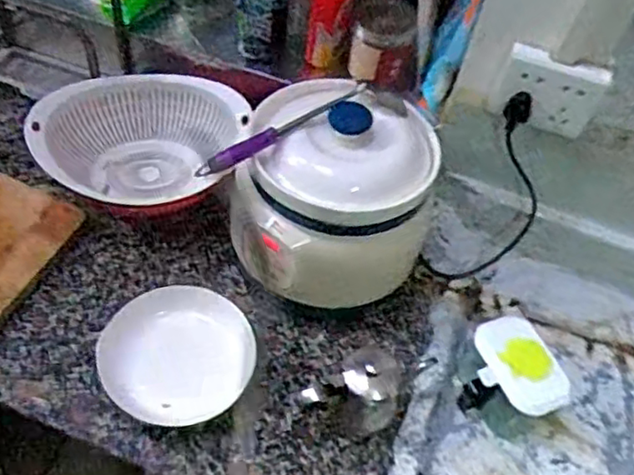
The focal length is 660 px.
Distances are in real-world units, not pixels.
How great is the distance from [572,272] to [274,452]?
47.9 cm

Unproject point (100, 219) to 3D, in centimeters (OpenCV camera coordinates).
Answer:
(-27.9, -2.3, 83.7)

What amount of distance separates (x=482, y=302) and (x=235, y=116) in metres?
0.41

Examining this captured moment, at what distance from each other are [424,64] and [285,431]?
0.49m

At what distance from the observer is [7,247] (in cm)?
78.7

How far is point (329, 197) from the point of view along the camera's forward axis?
0.69m

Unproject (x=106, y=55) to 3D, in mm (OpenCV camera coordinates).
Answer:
(-317, -274, 977)

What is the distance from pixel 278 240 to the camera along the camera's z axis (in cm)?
71.9

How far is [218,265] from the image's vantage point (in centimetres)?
83.5

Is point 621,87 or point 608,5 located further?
point 621,87

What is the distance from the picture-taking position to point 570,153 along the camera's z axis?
79.5 cm

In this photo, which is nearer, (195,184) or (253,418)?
(253,418)

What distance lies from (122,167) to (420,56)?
0.42 metres

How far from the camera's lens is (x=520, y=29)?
2.373 feet

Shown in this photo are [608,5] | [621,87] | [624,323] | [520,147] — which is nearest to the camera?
[608,5]

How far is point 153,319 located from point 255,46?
1.252 ft

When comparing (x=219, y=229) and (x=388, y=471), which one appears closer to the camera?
(x=388, y=471)

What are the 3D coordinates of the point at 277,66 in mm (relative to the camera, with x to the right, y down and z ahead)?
(-53, -229, 878)

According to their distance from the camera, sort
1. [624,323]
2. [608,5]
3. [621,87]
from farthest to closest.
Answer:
[624,323]
[621,87]
[608,5]

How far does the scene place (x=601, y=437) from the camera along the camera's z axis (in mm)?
787

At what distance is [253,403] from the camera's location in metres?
0.73

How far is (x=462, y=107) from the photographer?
80.4 cm

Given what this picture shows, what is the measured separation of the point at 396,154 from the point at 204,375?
1.055ft
